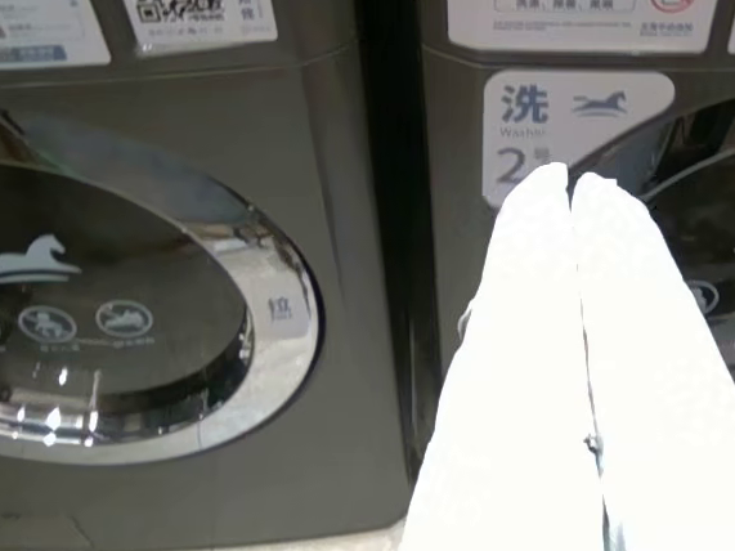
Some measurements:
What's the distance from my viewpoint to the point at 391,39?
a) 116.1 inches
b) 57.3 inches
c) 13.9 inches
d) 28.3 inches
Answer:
d) 28.3 inches
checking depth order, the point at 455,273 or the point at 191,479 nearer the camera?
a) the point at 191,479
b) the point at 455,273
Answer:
b) the point at 455,273
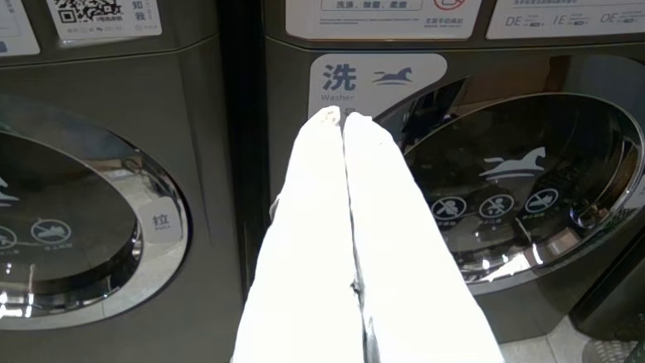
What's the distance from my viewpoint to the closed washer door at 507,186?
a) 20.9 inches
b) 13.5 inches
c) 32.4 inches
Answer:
c) 32.4 inches
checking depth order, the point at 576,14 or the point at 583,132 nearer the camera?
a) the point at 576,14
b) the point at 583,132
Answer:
a) the point at 576,14
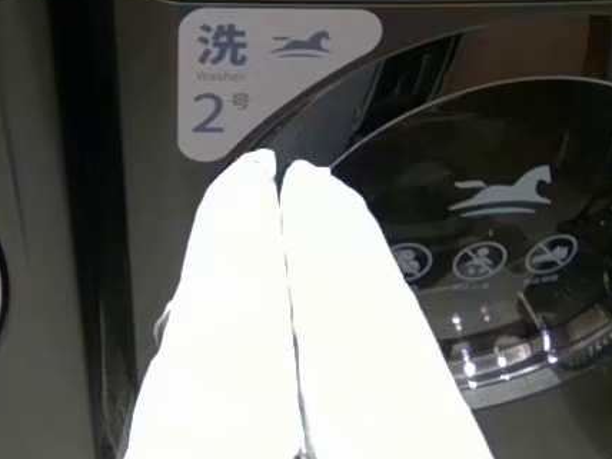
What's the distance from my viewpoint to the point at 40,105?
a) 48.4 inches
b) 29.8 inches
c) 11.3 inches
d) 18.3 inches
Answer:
b) 29.8 inches
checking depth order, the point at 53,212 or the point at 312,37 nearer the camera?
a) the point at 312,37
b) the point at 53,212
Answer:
a) the point at 312,37
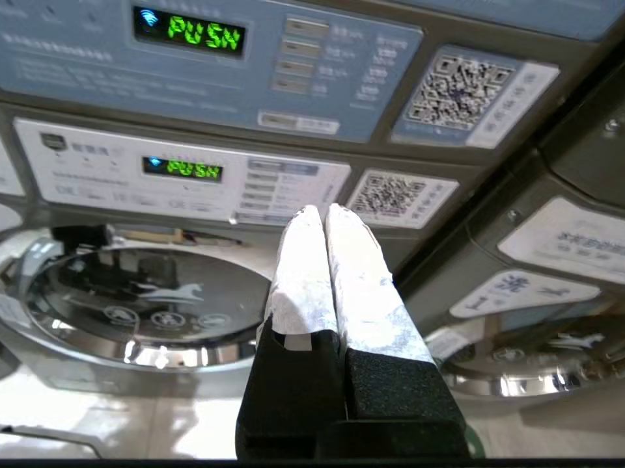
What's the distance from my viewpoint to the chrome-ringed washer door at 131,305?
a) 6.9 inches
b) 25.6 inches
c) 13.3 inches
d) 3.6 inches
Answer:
b) 25.6 inches
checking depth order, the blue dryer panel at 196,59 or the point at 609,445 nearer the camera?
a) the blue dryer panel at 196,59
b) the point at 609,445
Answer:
a) the blue dryer panel at 196,59
